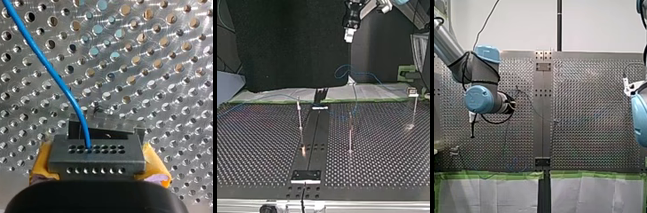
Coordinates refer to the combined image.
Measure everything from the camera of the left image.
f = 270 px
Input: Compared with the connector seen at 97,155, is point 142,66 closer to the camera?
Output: no
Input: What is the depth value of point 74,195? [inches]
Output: Roughly 3.1 in.
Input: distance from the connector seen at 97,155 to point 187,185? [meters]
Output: It's about 0.233 m.
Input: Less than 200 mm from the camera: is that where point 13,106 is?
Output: no
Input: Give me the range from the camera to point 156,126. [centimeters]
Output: Around 28.1 cm.
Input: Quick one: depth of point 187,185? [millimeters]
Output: 313 mm.
